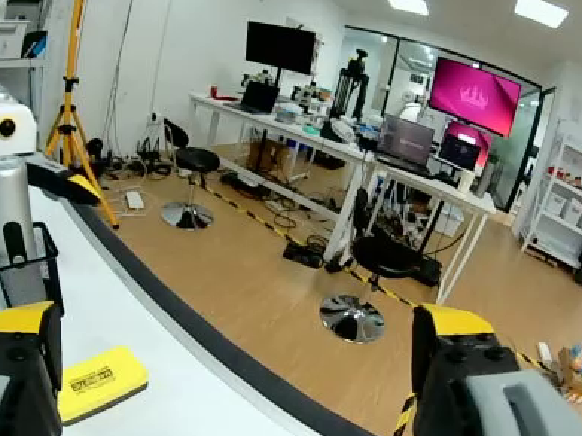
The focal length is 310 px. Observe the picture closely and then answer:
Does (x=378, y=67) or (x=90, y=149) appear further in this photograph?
(x=378, y=67)

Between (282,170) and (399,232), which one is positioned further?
(282,170)

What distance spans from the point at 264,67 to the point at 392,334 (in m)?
3.37

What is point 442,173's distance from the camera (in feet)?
6.00

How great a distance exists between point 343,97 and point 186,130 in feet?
6.99

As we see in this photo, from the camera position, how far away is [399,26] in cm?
471.7

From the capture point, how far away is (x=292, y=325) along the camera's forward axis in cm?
150.1

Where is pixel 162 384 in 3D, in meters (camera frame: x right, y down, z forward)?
(-0.124, 0.182, 0.279)

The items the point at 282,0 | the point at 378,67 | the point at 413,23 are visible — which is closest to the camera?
the point at 282,0

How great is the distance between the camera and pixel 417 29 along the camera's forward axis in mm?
4593

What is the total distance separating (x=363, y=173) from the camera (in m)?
1.77

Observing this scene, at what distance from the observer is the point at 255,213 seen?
96.47 inches

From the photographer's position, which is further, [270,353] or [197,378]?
[270,353]

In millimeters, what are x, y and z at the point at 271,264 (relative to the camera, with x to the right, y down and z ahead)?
(-114, 284, 1916)

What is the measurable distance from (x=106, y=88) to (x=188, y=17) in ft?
3.67

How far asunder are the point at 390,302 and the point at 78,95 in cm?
277.0

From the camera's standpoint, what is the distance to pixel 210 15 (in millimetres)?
2712

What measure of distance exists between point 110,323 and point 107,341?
0.095ft

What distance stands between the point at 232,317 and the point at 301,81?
3747 mm

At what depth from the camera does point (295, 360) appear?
1.30 m

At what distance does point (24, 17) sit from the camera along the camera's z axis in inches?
45.90

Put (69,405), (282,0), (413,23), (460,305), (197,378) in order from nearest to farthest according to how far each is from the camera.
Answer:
(69,405), (197,378), (460,305), (282,0), (413,23)

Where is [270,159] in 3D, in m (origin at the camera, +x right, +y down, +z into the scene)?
(-0.219, -0.619, 3.313)
